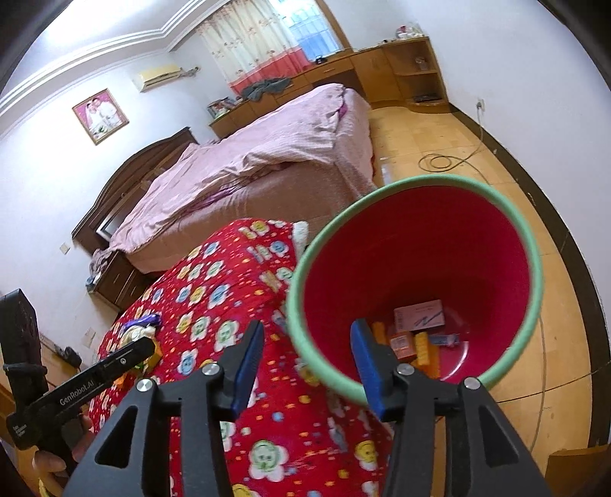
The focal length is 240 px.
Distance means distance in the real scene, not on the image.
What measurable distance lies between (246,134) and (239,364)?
1.916 meters

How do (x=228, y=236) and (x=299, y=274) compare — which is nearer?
(x=299, y=274)

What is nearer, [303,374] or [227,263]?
[303,374]

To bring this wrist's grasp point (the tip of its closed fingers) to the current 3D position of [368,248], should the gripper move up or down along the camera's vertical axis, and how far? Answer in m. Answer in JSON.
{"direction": "up", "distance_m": 0.060}

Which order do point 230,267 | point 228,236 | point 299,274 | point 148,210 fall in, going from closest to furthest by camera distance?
point 299,274
point 230,267
point 228,236
point 148,210

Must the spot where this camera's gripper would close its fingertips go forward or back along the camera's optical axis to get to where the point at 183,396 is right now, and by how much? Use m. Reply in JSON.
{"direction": "back", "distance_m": 0.068}

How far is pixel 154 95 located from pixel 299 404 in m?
3.681

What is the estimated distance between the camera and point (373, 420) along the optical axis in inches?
8.95

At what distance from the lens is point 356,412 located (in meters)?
0.224

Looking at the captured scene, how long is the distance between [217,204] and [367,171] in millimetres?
706

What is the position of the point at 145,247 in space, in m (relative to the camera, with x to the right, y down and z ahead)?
(-1.133, -0.126, 1.367)

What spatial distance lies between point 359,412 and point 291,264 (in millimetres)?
305

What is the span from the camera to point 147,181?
6.638 feet

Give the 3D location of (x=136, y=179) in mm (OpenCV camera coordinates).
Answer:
(-1853, -941, 1937)

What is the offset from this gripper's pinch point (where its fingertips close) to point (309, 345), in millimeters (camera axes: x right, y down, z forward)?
(2, 27, 51)

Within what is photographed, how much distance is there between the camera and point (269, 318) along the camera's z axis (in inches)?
10.00

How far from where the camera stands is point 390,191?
0.855ft

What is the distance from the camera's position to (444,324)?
0.344 m

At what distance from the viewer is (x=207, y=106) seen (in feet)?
9.564

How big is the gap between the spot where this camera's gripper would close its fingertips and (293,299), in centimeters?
9.3

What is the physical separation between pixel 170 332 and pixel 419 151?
1.704m

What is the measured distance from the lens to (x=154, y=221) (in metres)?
1.307

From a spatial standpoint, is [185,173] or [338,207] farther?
[185,173]

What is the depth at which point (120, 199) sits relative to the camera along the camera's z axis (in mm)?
1772

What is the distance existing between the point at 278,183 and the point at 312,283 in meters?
0.664

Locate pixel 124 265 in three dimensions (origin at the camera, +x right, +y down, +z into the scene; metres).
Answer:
(-1.538, 0.000, 1.549)

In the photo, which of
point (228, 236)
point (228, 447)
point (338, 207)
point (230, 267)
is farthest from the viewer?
point (338, 207)
